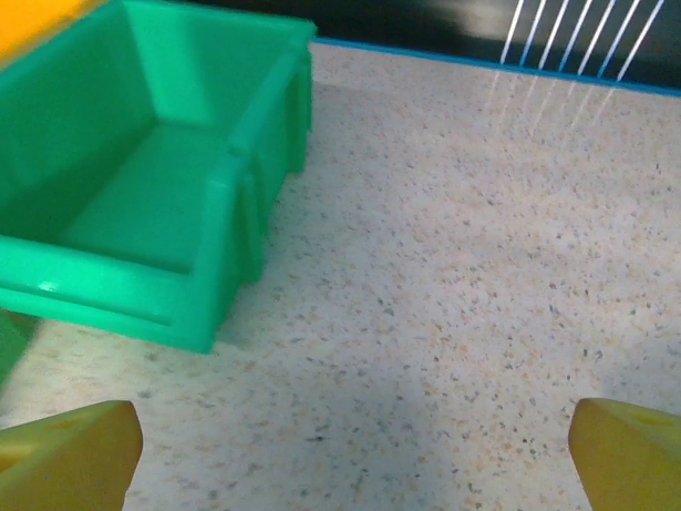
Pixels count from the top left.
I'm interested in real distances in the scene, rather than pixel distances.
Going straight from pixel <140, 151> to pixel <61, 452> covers 25cm.
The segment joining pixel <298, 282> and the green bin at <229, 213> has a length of 7cm.
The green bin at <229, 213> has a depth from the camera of 16cm.
